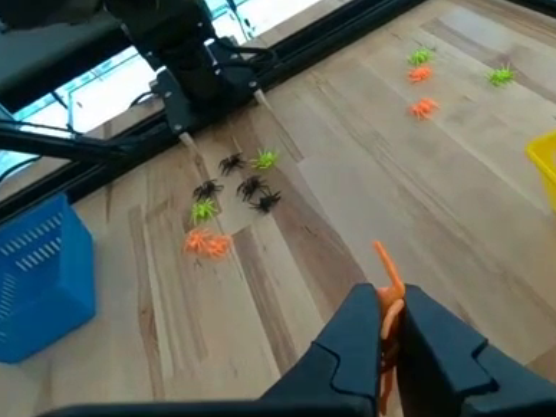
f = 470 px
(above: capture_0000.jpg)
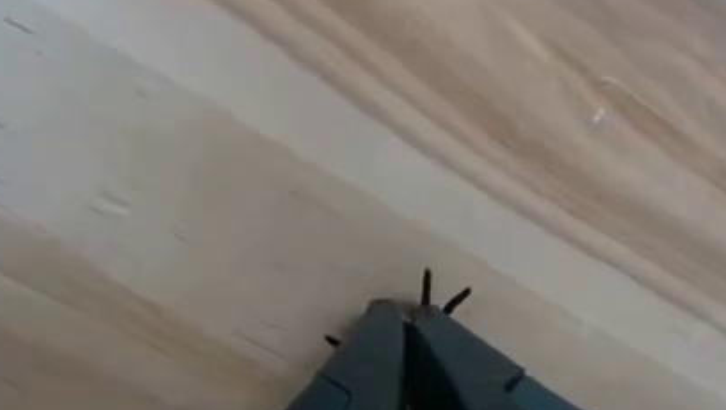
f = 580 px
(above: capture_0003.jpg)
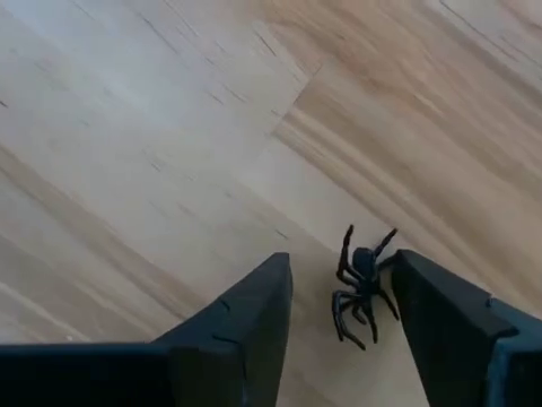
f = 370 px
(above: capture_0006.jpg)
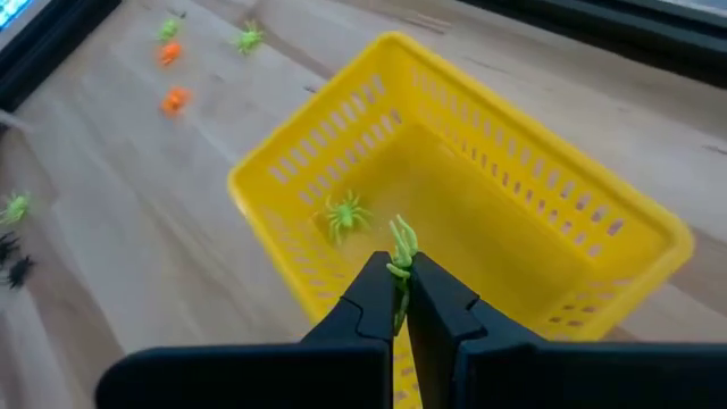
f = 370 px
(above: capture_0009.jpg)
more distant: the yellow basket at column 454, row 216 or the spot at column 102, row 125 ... The spot at column 102, row 125
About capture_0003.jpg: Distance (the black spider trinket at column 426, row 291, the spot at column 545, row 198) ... 3 cm
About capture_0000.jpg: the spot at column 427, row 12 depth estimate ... 59 cm
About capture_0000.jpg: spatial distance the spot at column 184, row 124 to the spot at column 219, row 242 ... 21 cm
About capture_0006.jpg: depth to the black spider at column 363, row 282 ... 10 cm
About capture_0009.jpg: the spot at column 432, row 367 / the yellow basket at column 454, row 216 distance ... 12 cm
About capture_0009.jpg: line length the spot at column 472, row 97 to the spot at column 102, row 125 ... 34 cm
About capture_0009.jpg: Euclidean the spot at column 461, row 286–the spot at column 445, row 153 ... 13 cm
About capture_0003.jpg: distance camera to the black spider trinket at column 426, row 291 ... 11 cm
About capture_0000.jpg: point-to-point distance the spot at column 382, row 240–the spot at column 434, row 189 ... 6 cm
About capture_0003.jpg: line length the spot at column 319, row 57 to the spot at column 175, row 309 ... 5 cm
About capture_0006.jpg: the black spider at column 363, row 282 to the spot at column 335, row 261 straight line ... 1 cm
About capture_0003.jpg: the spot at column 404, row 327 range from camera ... 9 cm
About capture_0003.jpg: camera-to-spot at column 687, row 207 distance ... 12 cm
